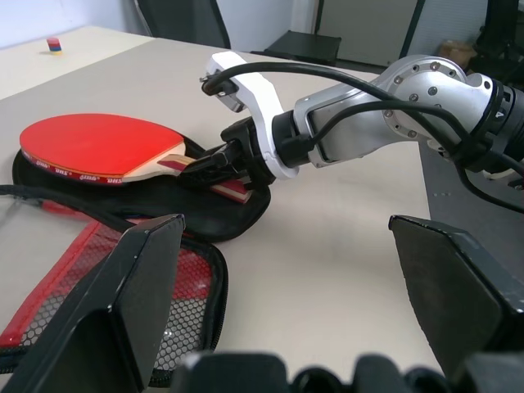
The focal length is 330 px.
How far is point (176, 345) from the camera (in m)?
0.203
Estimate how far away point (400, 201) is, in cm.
35.5
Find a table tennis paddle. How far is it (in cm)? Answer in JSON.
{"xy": [88, 147], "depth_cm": 32.3}
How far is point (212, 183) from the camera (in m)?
0.299
